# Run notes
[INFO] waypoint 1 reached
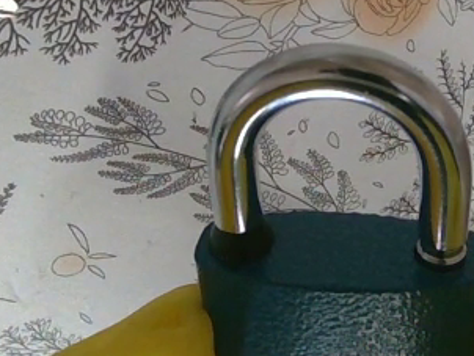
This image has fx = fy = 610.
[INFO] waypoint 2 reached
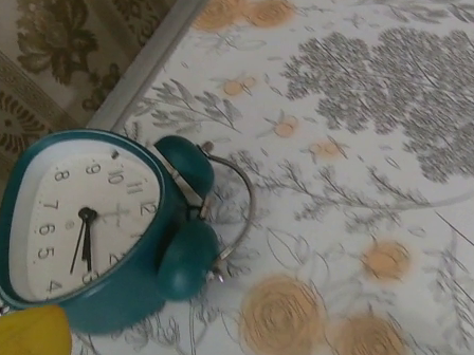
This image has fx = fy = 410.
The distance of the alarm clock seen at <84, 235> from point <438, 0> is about 25 centimetres.
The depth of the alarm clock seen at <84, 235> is 18 centimetres.
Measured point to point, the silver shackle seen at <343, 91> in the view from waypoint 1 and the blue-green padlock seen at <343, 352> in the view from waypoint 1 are 3 centimetres apart.
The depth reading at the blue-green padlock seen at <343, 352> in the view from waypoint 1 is 8 centimetres.
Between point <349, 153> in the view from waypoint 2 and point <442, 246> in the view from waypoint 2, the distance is 7 centimetres.
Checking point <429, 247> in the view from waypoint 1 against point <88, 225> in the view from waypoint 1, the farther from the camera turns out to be point <88, 225> in the view from waypoint 1.
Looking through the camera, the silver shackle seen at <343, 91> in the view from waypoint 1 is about 7 centimetres away.
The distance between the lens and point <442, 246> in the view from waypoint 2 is 18 centimetres.
